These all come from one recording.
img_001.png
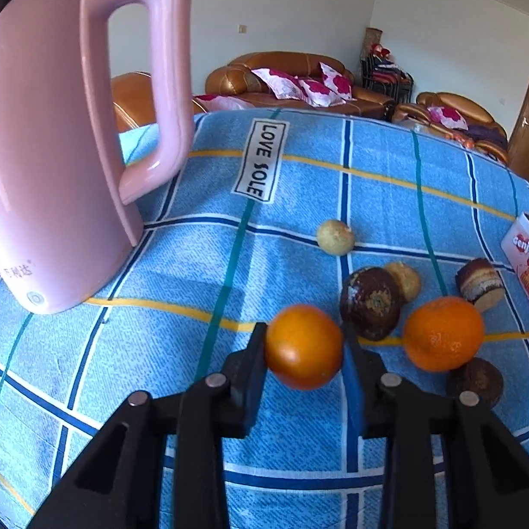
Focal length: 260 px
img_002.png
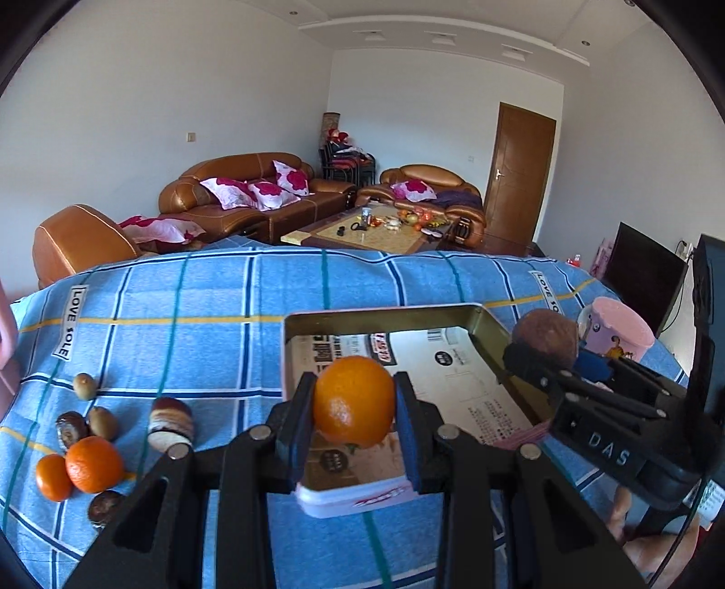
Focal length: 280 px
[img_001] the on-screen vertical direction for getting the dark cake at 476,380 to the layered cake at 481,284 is up
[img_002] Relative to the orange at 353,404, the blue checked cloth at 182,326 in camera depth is farther.
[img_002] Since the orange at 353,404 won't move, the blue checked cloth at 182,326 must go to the right in the image to meet it.
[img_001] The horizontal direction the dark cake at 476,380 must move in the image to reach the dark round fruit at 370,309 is left.
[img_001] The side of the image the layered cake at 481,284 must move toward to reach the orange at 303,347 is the left.
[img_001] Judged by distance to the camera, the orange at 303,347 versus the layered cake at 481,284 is closer.
